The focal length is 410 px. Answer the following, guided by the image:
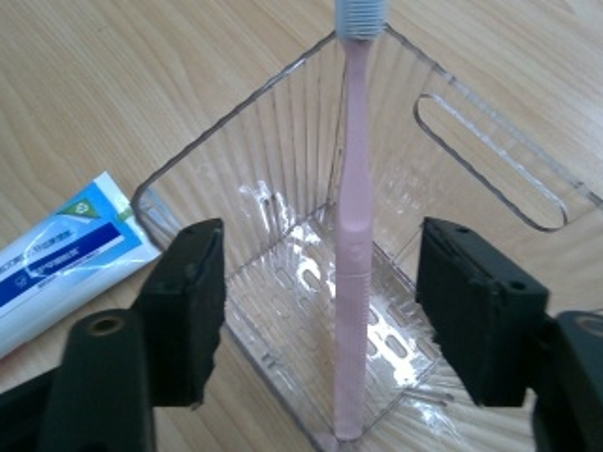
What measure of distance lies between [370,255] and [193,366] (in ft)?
0.267

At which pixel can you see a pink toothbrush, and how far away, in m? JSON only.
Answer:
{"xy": [355, 234], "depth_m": 0.136}

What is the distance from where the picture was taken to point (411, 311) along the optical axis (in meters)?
0.203

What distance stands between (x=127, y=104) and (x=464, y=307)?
0.235 m

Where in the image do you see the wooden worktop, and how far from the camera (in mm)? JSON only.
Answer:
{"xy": [31, 104], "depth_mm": 248}

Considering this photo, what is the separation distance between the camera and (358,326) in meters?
0.140

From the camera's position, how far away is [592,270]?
11.3 cm

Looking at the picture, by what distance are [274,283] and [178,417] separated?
76 mm

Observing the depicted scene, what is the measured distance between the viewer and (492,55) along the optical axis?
10.29 inches

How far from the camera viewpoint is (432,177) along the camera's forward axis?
145mm

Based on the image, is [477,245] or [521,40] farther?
[521,40]

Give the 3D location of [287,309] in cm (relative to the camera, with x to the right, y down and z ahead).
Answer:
(-0.7, 4.2, 20.4)

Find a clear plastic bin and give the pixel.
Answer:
(494,179)

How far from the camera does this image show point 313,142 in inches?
6.26

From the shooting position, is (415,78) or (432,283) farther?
(415,78)

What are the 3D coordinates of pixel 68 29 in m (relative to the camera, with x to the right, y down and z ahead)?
(-0.157, -0.133, 0.269)

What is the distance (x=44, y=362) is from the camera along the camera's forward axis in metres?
0.195

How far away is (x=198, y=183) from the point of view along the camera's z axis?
0.126 m

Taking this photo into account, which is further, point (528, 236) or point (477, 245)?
point (528, 236)
